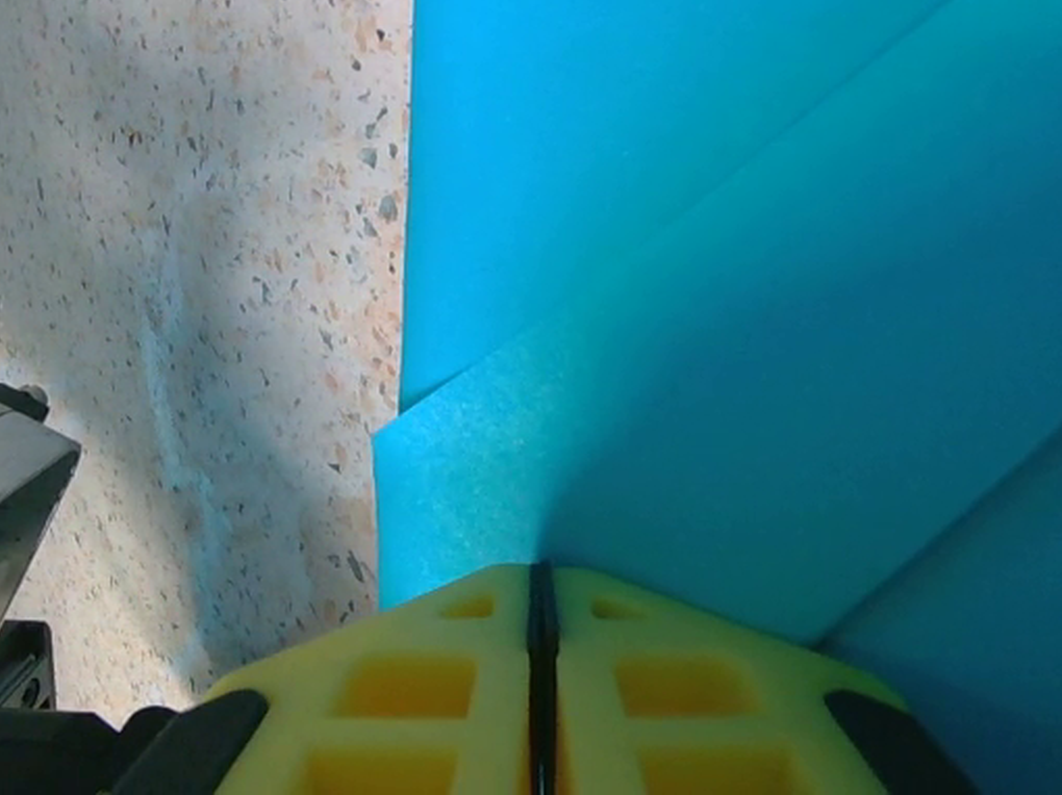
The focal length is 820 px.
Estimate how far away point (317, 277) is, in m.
0.117
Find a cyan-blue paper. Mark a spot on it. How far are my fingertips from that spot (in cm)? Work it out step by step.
Where the fingertips would meet: at (544, 606), depth ≈ 9.3 cm
Cyan-blue paper: at (740, 429), depth ≈ 6.9 cm
Forward = object depth - fingertip depth = 6.9 - 9.3 = -2.4 cm
Right of the fingertips ≈ 1.6 cm
Down from the fingertips ≈ -2.4 cm
Distance = √(forward² + right² + down²) = √((-2.4)² + 1.6² + (-2.4)²) = 3.8 cm
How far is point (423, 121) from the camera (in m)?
0.092
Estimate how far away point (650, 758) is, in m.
0.056
